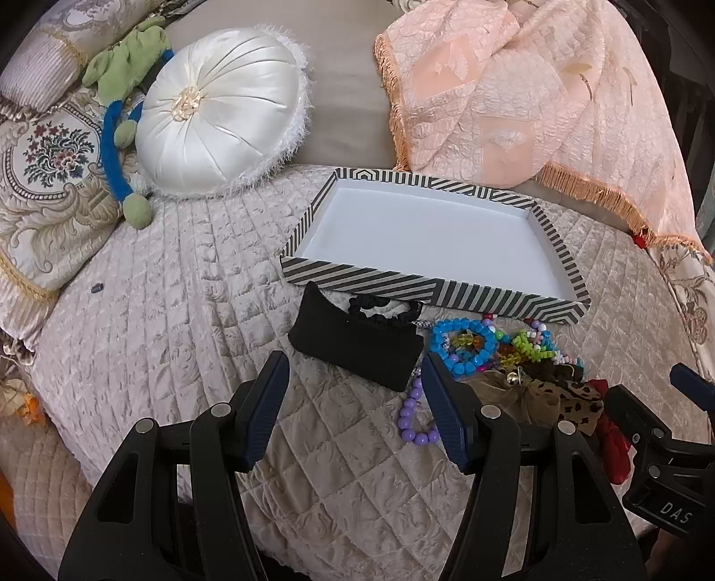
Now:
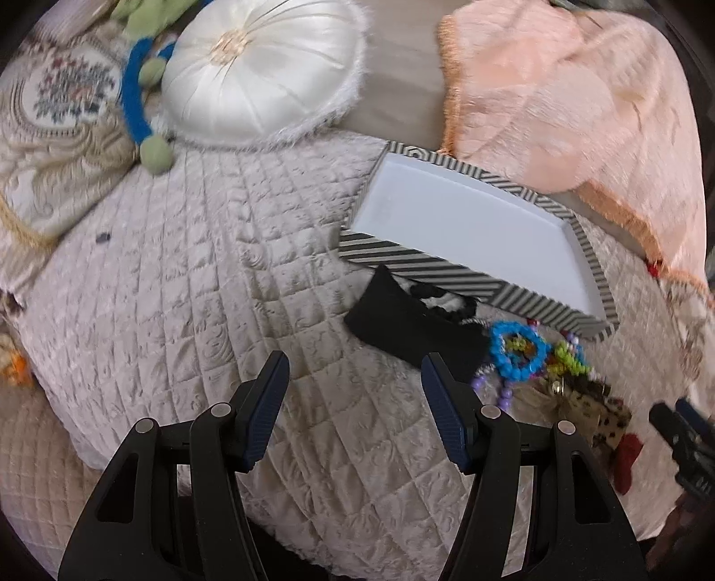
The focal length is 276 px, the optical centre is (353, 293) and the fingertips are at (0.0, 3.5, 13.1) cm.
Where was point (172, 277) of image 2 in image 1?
[153, 316]
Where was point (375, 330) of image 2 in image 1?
[312, 343]
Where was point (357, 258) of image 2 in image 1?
[301, 280]
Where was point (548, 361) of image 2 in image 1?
[503, 352]
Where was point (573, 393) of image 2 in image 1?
[534, 381]
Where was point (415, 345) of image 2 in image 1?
[351, 352]
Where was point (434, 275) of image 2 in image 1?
[375, 285]
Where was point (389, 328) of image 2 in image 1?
[322, 339]
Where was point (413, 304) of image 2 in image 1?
[349, 315]
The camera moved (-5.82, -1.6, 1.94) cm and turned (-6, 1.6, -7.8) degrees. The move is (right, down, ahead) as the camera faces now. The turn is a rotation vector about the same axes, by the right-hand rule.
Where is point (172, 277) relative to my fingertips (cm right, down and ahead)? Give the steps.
Same point in image 1: (153, 316)
Lens distortion: too large to triangulate
Depth by eye ≈ 22.5 cm
Right of the camera ≈ -17.6 cm
Down from the camera ≈ -1.5 cm
Offset = (right, down, depth) − fingertips = (-17.6, -1.5, 22.5) − (0.0, 3.5, 13.1) = (-17.6, -5.0, 9.4) cm
Between the fingers? no
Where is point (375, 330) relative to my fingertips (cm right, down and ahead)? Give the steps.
Same point in image 1: (312, 343)
Lens distortion: small
With the camera's turn undone = (312, 343) rotated by (6, -1.6, 7.8) degrees = (300, 307)
Shift in x = 300 − 375 = -75 px
Pixels from centre = 300 − 353 = -53 px
Depth = (focal length × move right − pixels from centre × move ahead) ÷ shift = (276 × (-5.82) − (-53) × 1.94) ÷ (-75) = (-1606.32 − (-102.82)) ÷ (-75) = -1503.5 ÷ (-75) = 20.0 cm
Right of the camera = (x − centre x) × depth ÷ focal length = (375 − 353) × 20.0 ÷ 276 = 1.6 cm
Down from the camera = (y − centre y) × depth ÷ focal length = (330 − 293) × 20.0 ÷ 276 = 2.7 cm
Offset = (right, down, depth) − fingertips = (1.6, 2.7, 20.0) − (0.0, 3.5, 13.1) = (1.6, -0.8, 6.9) cm
Between the fingers? no
